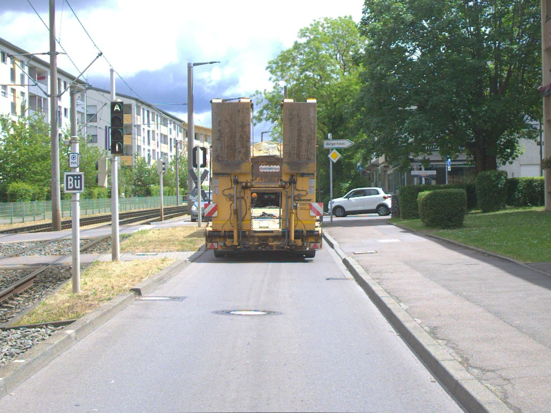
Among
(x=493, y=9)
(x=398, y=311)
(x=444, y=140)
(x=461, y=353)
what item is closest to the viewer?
(x=461, y=353)

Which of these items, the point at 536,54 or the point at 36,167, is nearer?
the point at 536,54

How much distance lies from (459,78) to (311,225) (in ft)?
83.9

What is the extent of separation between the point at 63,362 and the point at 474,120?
41.4m

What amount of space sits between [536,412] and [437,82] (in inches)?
1743

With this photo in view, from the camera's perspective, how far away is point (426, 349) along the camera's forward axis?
437 inches

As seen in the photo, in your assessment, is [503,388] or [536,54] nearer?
[503,388]

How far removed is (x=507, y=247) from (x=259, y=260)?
5.46 meters

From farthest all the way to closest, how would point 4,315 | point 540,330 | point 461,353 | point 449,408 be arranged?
1. point 4,315
2. point 540,330
3. point 461,353
4. point 449,408

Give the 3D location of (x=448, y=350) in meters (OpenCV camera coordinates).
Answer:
(1.56, 1.29, 10.67)

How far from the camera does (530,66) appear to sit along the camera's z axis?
48.0 meters

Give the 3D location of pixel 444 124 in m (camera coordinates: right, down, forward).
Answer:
(7.04, -3.42, 49.20)

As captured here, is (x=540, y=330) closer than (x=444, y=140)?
Yes

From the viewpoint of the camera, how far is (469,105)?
162ft

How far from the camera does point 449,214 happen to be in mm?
38348

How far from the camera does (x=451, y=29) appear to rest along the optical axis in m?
48.4

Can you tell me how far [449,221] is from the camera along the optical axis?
38439 millimetres

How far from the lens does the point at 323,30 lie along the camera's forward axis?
7386 cm

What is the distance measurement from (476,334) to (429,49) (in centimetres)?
3900

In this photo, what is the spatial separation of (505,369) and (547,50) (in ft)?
131

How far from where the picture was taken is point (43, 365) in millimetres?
9737

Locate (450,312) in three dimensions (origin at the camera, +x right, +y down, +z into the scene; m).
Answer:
(2.05, 1.23, 13.84)

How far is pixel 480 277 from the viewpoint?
1893 cm
